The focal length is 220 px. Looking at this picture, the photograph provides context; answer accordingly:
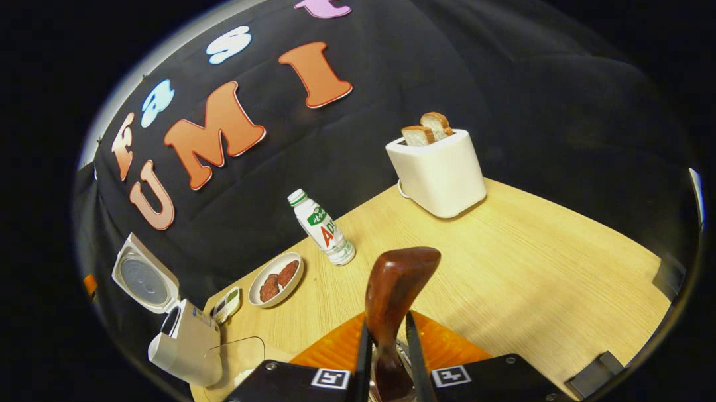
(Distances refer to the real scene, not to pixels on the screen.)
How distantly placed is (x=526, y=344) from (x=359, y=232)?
1.502 feet

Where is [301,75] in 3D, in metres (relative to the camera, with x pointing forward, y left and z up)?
(0.570, 0.201, 0.472)

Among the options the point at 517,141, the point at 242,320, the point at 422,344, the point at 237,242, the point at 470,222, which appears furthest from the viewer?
the point at 237,242

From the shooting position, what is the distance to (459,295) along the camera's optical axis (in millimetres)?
224

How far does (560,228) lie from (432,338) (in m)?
0.285

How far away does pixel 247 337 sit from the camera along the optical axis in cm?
34.8

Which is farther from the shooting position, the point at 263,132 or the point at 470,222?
the point at 263,132

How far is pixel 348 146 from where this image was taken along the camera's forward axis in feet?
2.256

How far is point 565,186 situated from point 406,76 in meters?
0.700

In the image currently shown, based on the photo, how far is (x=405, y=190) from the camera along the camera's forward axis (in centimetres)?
53.2

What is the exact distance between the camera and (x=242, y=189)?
666mm

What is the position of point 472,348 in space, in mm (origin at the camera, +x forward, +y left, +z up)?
(69, -55, -83)

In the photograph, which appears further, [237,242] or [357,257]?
[237,242]

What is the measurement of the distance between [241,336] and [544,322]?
1.965 feet

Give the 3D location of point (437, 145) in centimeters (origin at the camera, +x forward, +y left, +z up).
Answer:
(31.3, -12.5, 10.4)

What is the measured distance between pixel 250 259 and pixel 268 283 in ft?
1.095

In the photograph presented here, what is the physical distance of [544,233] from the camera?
216 millimetres

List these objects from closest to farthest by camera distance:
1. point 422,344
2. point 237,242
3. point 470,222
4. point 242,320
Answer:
point 422,344, point 470,222, point 242,320, point 237,242

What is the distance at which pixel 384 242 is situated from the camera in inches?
17.14

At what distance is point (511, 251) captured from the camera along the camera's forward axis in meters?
0.233

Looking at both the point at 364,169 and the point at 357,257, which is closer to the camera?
the point at 357,257

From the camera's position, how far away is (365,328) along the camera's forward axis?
10.5cm
